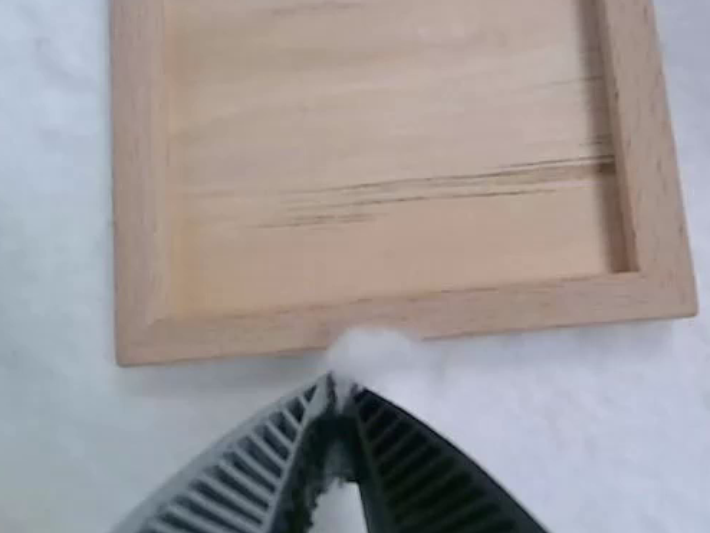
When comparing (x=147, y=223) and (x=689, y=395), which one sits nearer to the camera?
(x=689, y=395)

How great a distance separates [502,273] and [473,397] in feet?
0.09

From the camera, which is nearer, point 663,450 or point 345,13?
point 663,450

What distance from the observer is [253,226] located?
0.490 feet

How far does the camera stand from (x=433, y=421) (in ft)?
0.44

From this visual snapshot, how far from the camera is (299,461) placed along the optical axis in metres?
0.10

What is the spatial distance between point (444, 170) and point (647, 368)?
2.31 inches

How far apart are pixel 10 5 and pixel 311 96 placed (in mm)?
85

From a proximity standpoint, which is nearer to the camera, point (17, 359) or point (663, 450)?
point (663, 450)

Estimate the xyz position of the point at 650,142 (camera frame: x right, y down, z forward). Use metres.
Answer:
(0.062, -0.026, 0.136)

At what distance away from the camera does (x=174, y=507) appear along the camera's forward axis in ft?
0.30

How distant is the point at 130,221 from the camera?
0.508ft

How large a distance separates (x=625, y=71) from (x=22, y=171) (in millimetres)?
142

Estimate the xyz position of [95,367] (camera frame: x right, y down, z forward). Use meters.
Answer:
(-0.059, 0.023, 0.150)

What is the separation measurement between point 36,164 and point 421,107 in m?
0.10

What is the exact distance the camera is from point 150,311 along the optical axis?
0.15 m

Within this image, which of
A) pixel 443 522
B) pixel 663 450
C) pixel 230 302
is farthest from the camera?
pixel 230 302

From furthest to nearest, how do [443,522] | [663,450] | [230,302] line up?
1. [230,302]
2. [663,450]
3. [443,522]

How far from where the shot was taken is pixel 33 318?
155 millimetres

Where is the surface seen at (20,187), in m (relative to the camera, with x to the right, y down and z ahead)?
(-0.081, -0.019, 0.162)

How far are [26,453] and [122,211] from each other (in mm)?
59

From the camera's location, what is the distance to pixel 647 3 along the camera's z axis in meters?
0.14

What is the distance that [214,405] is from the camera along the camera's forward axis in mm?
144
